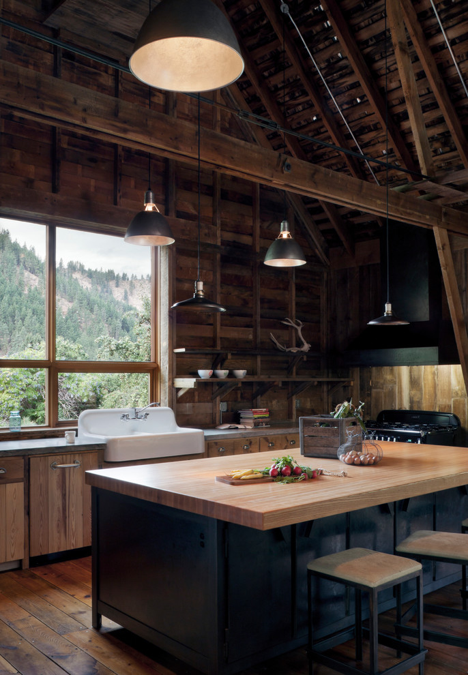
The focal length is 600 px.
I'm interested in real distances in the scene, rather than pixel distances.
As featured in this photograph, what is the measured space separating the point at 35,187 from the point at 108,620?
3346 mm

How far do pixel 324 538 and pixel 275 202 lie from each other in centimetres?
461

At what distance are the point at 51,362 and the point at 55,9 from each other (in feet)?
9.23

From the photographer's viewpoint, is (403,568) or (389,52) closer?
(403,568)

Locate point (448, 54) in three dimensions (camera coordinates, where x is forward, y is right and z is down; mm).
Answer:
(5160, 1851, -2439)

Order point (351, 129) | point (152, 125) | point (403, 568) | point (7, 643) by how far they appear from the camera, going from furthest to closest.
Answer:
1. point (351, 129)
2. point (152, 125)
3. point (7, 643)
4. point (403, 568)

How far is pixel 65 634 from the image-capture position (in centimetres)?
313

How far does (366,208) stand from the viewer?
518cm

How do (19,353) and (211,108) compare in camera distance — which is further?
(211,108)

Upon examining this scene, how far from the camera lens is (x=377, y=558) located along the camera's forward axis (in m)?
2.64

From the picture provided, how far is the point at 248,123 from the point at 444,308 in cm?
293

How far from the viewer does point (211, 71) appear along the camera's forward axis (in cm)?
215

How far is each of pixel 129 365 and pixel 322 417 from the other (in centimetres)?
244

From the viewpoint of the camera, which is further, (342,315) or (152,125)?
(342,315)

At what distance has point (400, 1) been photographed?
4.85 m

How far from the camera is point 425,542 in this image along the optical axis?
2.97 m

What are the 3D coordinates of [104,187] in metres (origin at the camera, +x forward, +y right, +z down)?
(5.36, -1.16, -1.34)

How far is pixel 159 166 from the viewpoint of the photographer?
5.77 meters

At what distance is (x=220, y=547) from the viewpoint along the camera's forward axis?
2.48 metres

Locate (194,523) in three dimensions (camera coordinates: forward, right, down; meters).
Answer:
(2.60, -0.17, 0.81)

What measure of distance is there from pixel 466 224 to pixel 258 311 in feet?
7.55

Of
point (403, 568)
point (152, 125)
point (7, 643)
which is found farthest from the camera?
point (152, 125)

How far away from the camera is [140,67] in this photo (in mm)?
2107
